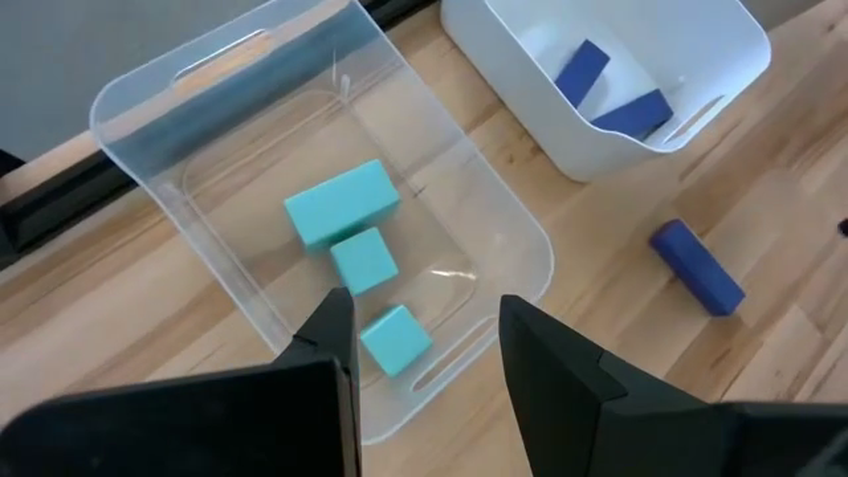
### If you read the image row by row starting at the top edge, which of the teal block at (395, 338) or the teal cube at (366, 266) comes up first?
the teal cube

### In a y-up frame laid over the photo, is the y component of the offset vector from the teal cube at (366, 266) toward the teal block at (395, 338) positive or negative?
negative

